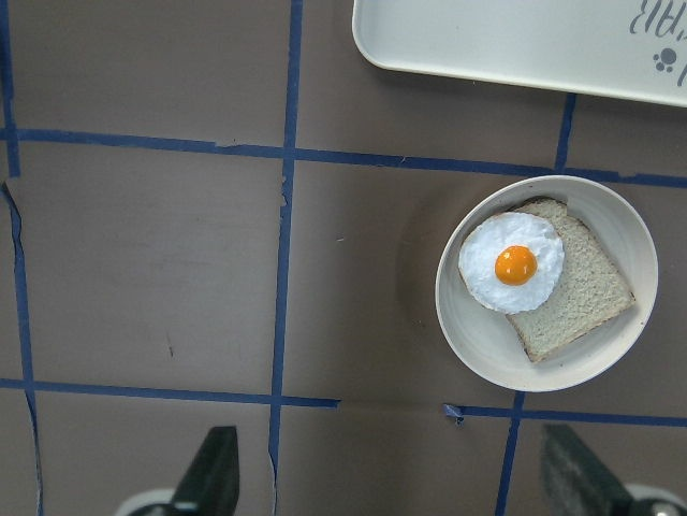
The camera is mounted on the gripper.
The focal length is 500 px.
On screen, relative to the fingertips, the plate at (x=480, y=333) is higher.
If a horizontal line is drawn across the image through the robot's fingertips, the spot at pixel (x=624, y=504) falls below it.
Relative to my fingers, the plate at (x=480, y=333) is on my right.
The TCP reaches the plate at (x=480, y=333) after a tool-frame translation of 11.4 cm right, 4.6 cm down and 30.8 cm forward.
